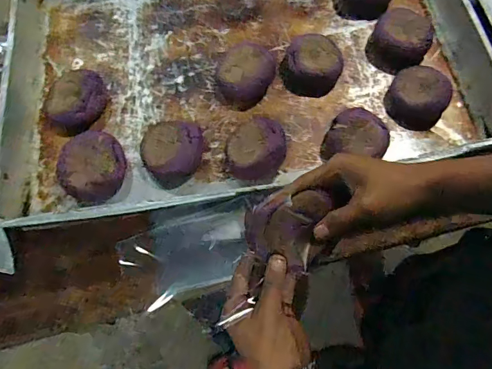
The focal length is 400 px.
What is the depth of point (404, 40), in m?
0.574
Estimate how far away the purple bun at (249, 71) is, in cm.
56.1
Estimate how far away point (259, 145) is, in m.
0.495
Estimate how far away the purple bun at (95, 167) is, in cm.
49.5
